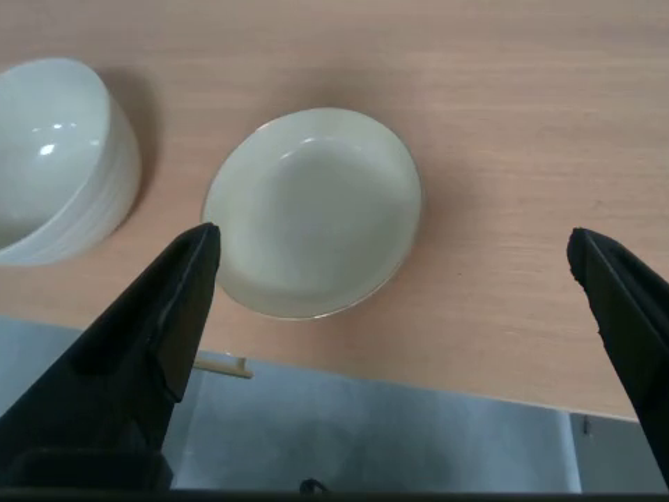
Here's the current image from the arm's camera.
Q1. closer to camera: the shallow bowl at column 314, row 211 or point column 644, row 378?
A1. Point column 644, row 378.

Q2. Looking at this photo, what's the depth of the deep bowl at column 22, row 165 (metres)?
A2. 0.36 metres, roughly.

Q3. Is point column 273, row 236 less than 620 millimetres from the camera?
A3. yep

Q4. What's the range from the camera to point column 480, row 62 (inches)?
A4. Point column 480, row 62 sits about 13 inches away.

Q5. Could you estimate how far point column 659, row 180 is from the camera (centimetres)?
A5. Somewhere near 27 centimetres.

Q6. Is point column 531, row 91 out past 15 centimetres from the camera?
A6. yep

